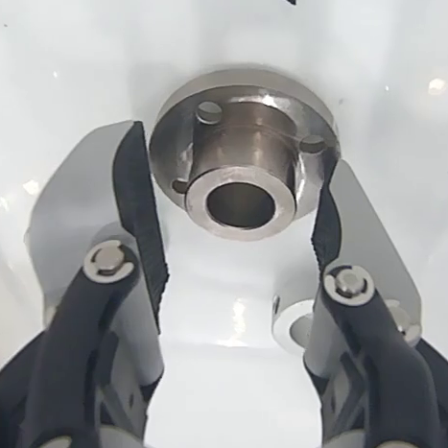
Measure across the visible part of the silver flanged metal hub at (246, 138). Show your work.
Actual size ≈ 4.8 cm
Endpoints: (208, 232), (274, 71)
Apparent size = √((274 − 208)² + (232 − 71)²) = 174 px
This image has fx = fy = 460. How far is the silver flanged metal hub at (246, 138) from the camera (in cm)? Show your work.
Distance = focal length × actual size ÷ apparent size = 460 × 4.8 ÷ 174 = 12.7 cm
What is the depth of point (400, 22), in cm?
11.2
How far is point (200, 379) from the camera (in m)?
0.25
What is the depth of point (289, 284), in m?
0.18
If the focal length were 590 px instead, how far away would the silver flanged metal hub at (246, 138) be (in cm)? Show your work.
Distance = focal length × actual size ÷ apparent size = 590 × 4.8 ÷ 174 = 16.3 cm
